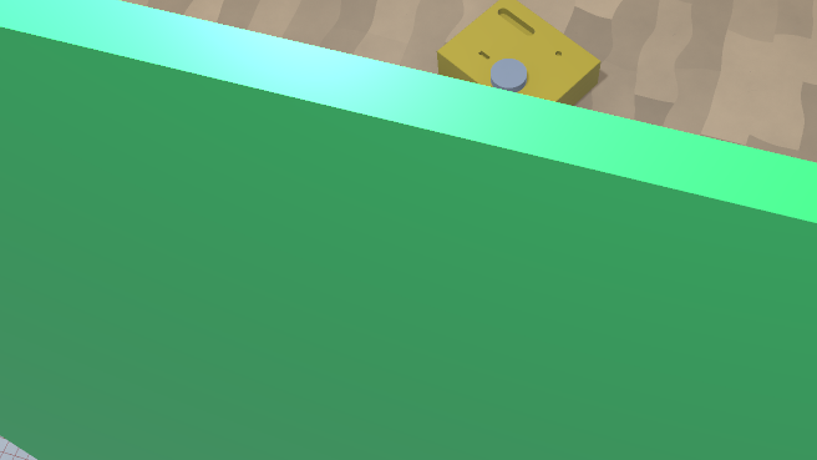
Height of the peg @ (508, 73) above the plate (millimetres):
9 millimetres
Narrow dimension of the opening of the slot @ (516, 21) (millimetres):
10 millimetres
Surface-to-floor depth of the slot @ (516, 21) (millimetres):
8 millimetres
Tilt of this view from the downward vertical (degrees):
28°
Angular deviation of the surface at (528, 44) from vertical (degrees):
90°
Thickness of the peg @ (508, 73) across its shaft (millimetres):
32 millimetres
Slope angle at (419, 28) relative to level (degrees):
0°
